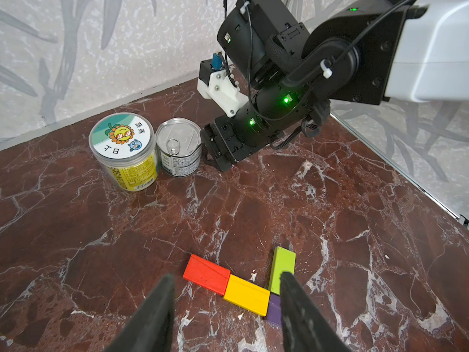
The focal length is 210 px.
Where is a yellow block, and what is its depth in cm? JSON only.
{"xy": [244, 294], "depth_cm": 28.0}
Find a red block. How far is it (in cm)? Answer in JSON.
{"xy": [205, 273], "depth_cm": 28.5}
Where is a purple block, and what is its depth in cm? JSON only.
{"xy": [273, 316], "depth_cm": 27.3}
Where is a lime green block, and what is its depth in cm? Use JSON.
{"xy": [283, 262], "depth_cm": 31.0}
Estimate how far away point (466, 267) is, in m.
0.378
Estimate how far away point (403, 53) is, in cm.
14.0
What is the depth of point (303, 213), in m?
0.376
